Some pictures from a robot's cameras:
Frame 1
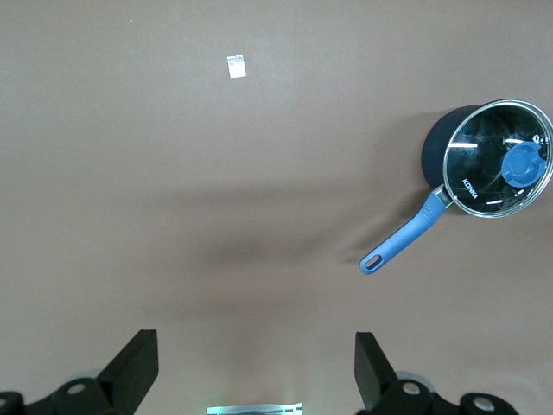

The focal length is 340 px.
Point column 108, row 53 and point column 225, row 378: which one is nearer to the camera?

point column 108, row 53

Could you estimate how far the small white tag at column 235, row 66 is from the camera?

~506 mm

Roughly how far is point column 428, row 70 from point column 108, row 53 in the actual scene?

~489 mm

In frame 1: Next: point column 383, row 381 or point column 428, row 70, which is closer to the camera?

point column 383, row 381

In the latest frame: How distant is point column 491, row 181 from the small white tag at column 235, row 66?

~412 mm

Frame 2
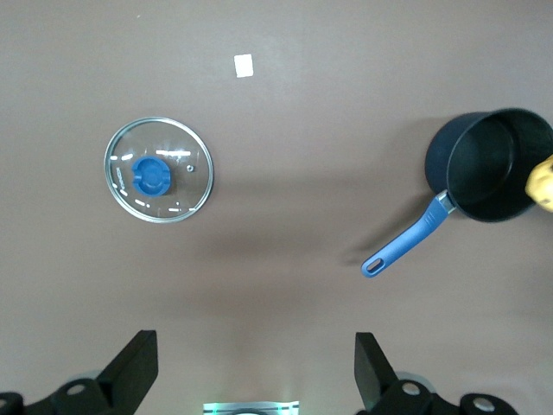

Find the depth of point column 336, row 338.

~649 mm

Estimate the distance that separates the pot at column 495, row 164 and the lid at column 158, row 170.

~552 mm

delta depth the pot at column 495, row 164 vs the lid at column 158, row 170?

~75 mm

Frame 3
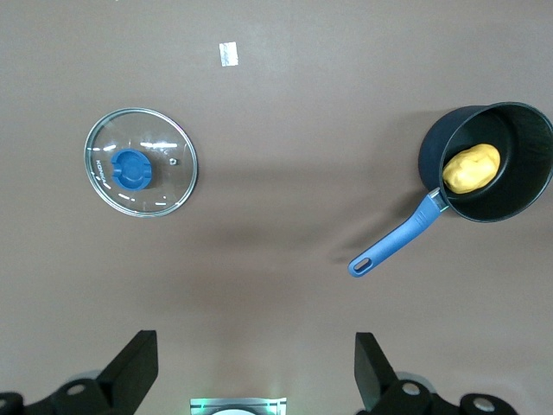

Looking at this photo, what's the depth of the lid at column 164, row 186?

~531 mm

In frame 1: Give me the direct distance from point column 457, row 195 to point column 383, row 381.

~452 mm

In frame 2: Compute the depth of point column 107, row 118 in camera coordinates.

~514 mm

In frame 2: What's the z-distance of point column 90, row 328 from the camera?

~614 mm

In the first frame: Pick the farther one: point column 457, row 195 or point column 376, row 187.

point column 376, row 187

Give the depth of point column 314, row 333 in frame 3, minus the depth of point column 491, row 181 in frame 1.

158 mm

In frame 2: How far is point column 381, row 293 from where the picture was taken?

~627 mm

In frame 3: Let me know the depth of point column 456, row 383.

~688 mm

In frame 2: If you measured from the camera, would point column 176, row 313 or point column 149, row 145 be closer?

point column 149, row 145

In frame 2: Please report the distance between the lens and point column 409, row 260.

~611 mm

